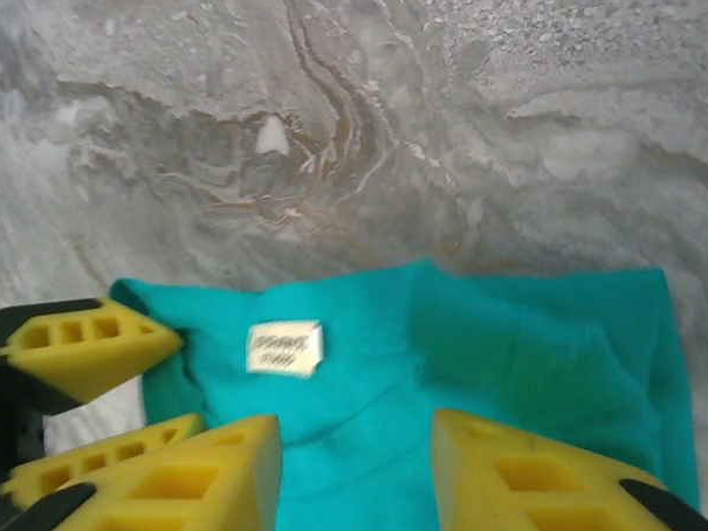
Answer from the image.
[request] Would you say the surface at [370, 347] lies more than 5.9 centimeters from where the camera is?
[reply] yes
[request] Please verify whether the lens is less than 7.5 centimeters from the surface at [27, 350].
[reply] no
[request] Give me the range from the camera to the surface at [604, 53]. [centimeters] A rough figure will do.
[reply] ~13 centimeters
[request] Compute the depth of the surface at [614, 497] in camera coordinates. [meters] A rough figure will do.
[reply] ~0.06 meters
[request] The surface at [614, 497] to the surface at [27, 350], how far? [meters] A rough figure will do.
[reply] ~0.20 meters
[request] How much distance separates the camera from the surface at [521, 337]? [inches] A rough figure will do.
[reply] ~4 inches
